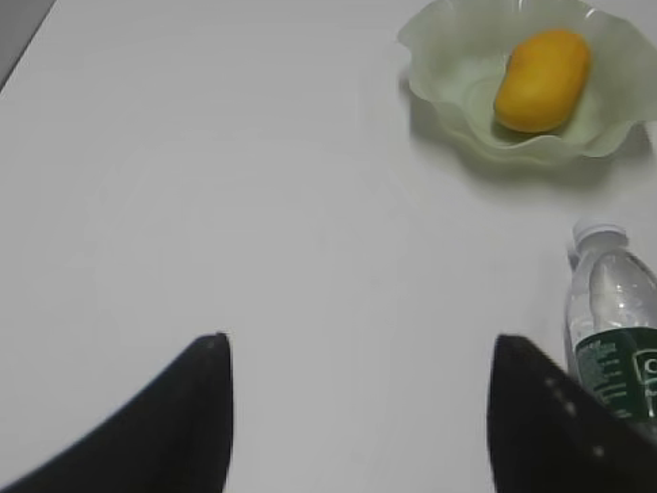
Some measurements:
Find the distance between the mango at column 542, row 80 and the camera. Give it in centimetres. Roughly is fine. Looks like 51 cm.
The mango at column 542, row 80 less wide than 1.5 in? No.
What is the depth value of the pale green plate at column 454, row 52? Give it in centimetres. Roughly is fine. Its depth is about 59 cm.
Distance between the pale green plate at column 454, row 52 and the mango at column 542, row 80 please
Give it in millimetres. The distance is about 102 mm.
